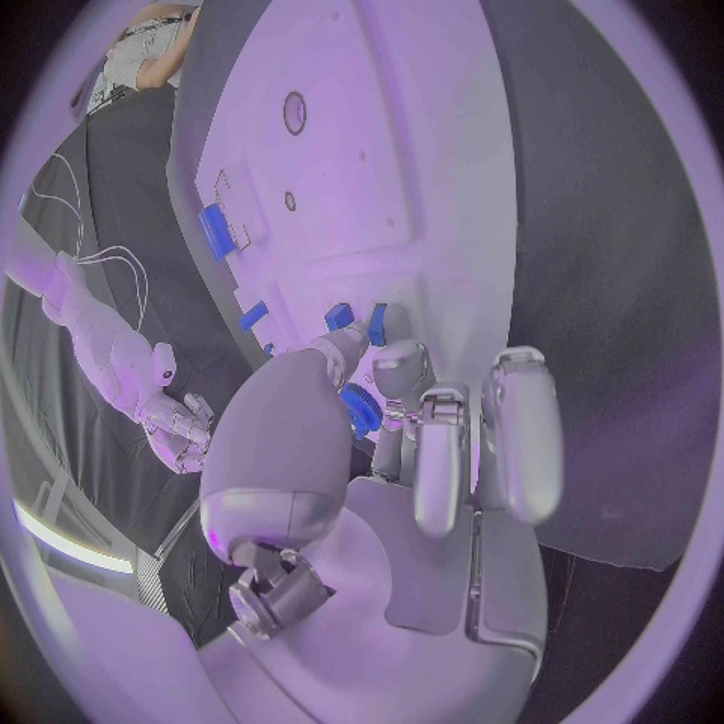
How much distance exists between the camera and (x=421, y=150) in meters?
0.073

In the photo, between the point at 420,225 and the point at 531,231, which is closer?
the point at 531,231

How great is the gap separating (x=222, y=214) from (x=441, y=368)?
0.309 m

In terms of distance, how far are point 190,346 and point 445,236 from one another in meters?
1.245

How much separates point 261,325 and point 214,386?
1.010 metres

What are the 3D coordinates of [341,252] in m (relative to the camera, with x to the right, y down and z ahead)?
(-0.016, -0.061, 0.133)

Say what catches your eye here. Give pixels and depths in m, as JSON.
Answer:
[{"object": "small blue peg", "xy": [379, 322], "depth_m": 0.130}]

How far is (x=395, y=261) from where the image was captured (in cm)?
11.5

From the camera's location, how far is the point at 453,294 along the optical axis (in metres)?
0.104

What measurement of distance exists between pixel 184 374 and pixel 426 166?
1282mm

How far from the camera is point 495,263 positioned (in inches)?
3.21

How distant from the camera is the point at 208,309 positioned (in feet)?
2.948

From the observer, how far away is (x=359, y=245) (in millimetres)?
120

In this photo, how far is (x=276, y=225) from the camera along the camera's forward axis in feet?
0.539

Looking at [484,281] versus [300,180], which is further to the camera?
[300,180]

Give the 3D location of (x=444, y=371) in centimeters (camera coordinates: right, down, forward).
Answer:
(5.6, 0.5, 13.7)

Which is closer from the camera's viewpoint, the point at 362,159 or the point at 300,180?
the point at 362,159

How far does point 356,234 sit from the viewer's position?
0.384 feet
